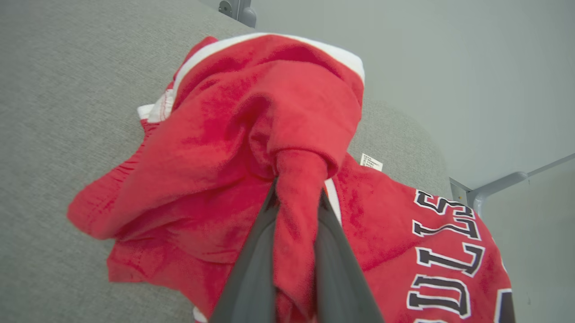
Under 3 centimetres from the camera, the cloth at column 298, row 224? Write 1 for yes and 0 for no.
0
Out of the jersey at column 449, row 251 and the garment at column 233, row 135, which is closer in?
The garment
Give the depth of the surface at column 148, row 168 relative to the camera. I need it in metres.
0.101 metres
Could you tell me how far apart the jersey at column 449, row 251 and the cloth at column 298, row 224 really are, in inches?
6.3 inches
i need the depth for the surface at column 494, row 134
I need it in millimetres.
597 millimetres
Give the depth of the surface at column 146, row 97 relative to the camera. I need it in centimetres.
19.4 centimetres
